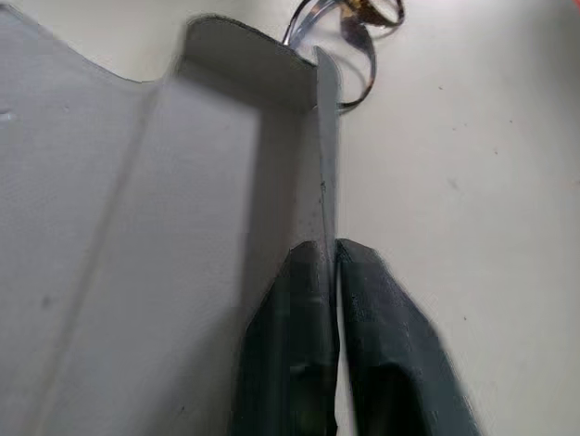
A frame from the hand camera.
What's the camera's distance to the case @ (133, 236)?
0.107 m
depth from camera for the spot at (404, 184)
0.138 m
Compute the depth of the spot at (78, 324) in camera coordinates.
0.090 m
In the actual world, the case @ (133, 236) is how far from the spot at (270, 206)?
0.043 m
